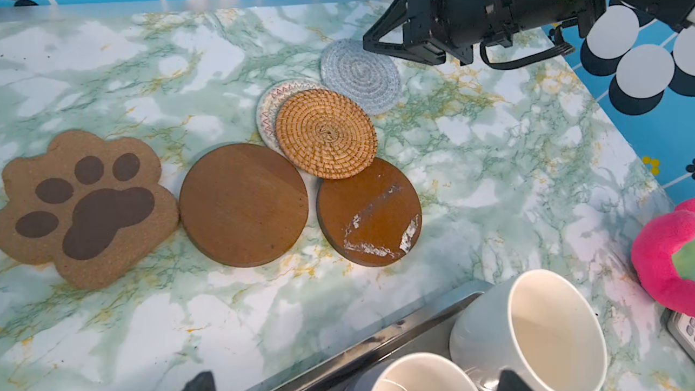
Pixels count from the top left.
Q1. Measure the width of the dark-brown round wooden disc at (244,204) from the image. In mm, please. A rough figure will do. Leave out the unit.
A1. 110

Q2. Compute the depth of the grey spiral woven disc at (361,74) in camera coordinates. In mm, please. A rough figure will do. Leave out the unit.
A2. 447

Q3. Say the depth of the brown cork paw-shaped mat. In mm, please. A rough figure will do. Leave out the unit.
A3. 280

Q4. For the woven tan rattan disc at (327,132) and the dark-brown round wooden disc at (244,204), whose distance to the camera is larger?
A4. woven tan rattan disc

